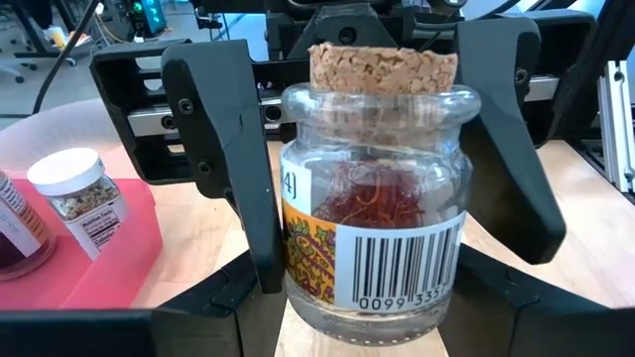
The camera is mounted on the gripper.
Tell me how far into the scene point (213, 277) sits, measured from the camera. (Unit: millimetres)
71
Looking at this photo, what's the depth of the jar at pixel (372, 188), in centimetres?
6.4
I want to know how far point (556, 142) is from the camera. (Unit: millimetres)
429
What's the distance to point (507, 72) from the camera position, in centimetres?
9.7
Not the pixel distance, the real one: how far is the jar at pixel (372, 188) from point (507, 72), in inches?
2.6
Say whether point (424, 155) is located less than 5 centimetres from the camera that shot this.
no
